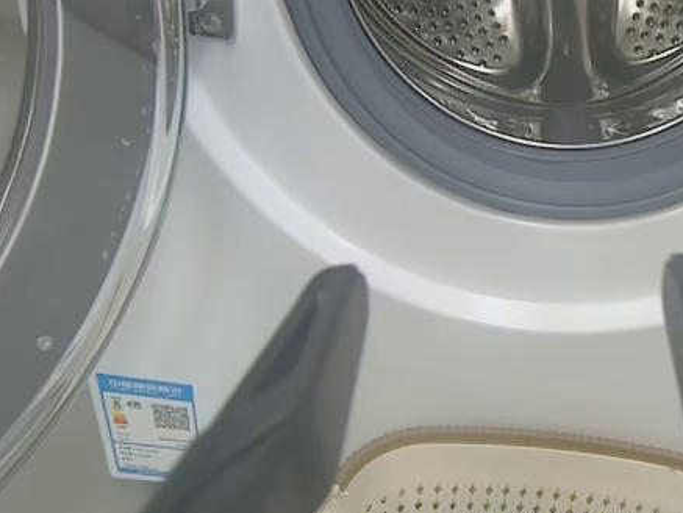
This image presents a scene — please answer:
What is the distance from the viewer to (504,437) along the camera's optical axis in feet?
1.779

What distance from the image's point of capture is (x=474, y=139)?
0.478 meters

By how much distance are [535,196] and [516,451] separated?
191mm

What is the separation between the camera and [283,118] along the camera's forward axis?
47.3 centimetres

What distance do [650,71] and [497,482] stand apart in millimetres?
312

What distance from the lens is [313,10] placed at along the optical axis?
43.0 cm

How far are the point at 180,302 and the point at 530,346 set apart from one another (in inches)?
9.11

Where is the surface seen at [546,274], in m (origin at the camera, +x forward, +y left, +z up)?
(0.501, -0.135, -0.014)

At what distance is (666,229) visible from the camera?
1.534 ft

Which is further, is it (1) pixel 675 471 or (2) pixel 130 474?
(2) pixel 130 474

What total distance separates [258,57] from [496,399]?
0.922 feet

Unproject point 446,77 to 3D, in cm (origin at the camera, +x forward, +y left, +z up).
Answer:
(46.1, -6.2, 10.7)

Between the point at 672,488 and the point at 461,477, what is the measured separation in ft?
0.498

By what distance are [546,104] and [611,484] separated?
0.282m

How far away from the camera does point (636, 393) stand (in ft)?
1.717

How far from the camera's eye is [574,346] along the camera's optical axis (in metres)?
0.509

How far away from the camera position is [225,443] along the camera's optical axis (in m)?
0.085

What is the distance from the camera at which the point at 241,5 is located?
1.442 ft

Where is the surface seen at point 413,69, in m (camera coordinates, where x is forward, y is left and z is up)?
(0.456, -0.042, 0.110)
